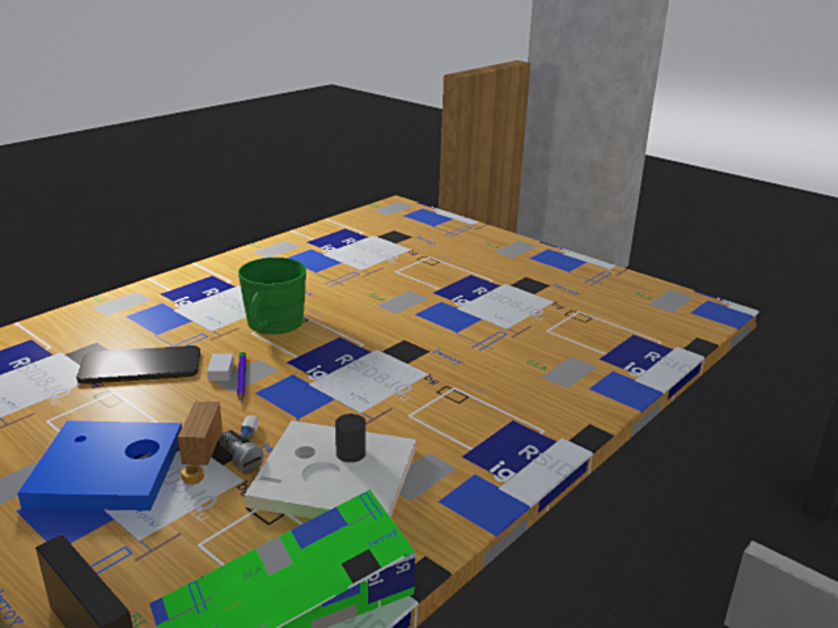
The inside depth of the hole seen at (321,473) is 0.4cm.
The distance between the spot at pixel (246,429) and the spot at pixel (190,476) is 9.0cm.
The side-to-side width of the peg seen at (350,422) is 3.2cm.
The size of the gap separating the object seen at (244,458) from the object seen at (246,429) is 1.1cm.
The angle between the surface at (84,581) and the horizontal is 0°.
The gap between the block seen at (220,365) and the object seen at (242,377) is 0.6cm.
